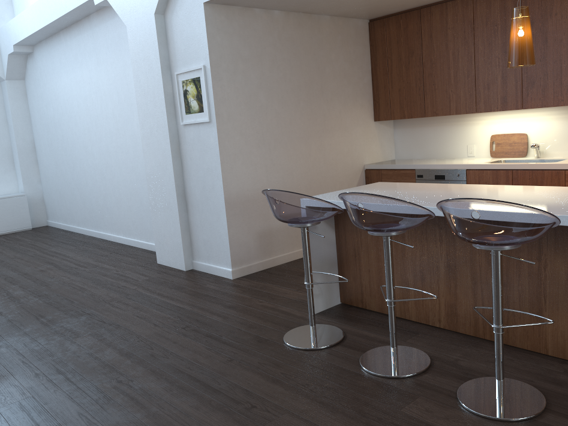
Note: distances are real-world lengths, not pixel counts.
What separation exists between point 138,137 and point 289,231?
90.6 inches

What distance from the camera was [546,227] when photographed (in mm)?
2243

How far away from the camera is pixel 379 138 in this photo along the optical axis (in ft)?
20.9

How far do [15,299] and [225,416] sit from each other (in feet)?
10.7

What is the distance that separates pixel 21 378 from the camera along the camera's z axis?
129 inches

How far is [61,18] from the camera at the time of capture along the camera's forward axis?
6876mm

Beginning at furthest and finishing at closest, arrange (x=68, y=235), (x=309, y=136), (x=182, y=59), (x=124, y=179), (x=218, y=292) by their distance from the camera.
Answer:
(x=68, y=235) > (x=124, y=179) > (x=309, y=136) > (x=182, y=59) > (x=218, y=292)

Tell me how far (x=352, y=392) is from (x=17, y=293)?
3.87m

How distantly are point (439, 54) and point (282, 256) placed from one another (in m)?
2.65

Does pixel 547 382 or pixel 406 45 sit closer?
pixel 547 382

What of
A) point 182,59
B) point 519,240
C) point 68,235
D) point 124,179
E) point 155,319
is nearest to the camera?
point 519,240

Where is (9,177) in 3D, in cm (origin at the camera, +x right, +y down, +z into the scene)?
(-481, -62, 940)

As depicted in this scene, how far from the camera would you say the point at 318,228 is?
3.89 m

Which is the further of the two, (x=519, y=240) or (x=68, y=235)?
(x=68, y=235)

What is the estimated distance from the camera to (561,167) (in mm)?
4553

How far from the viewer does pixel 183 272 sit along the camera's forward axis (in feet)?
17.9

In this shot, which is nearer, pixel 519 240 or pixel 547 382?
pixel 519 240

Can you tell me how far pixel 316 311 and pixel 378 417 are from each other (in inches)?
57.7

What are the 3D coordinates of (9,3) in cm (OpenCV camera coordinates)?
(-458, -350, 896)

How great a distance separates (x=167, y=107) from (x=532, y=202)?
11.8 ft

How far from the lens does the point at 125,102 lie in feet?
21.4

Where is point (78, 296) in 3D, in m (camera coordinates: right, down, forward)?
(-1.90, 0.77, 4.95)

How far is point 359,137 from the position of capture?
6.12 meters
